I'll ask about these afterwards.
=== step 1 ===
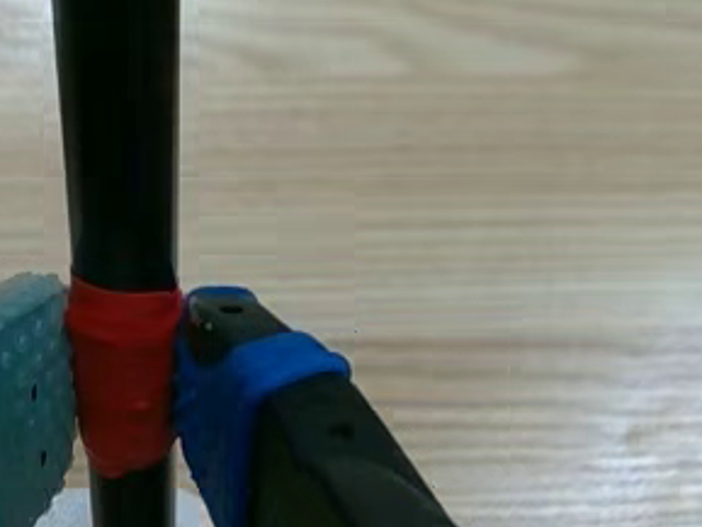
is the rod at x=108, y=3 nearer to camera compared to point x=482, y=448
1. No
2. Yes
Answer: 2.
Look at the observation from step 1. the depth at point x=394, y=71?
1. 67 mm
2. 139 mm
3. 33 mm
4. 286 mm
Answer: 4.
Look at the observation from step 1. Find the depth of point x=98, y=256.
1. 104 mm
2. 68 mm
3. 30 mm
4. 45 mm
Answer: 1.
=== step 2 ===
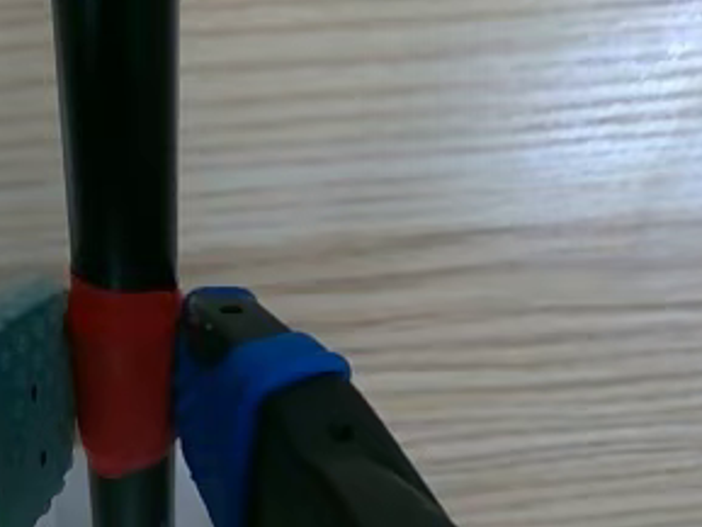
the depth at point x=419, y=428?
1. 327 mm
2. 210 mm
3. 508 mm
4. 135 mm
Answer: 2.
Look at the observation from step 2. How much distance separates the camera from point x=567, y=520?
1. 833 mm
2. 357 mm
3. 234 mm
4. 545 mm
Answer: 3.
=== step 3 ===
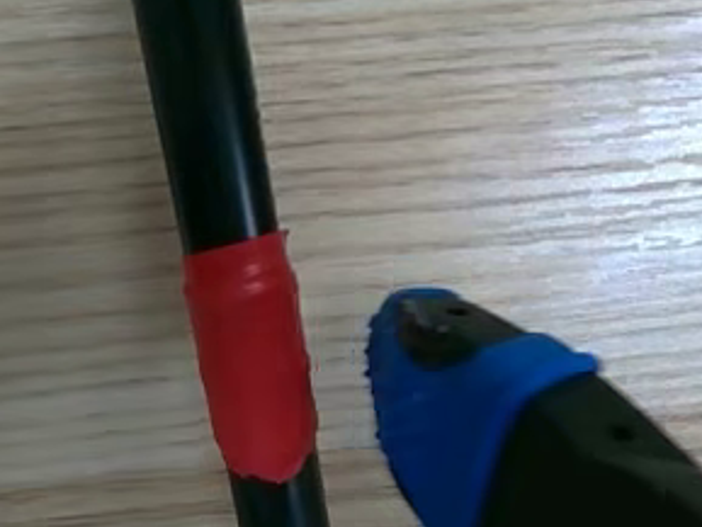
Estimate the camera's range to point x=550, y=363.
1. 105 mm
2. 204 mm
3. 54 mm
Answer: 1.
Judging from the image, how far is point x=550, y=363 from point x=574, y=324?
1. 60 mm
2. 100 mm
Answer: 1.
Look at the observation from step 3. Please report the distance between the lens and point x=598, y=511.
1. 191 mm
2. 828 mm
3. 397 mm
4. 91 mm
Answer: 4.
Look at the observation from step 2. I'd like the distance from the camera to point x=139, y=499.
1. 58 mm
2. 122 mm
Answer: 2.
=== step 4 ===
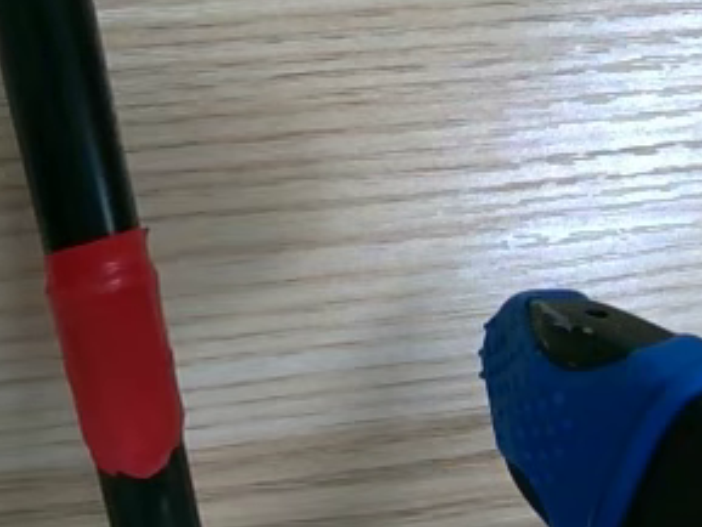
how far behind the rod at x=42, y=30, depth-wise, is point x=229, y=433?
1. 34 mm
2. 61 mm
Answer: 2.
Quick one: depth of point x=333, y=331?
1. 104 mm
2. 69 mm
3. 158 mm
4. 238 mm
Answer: 3.
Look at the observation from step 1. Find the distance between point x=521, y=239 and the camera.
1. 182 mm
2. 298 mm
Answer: 2.
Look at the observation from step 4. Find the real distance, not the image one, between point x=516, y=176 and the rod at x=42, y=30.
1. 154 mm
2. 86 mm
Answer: 2.
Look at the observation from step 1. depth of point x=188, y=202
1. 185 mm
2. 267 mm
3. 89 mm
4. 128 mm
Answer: 2.
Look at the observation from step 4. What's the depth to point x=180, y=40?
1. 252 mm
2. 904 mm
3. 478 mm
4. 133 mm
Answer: 4.
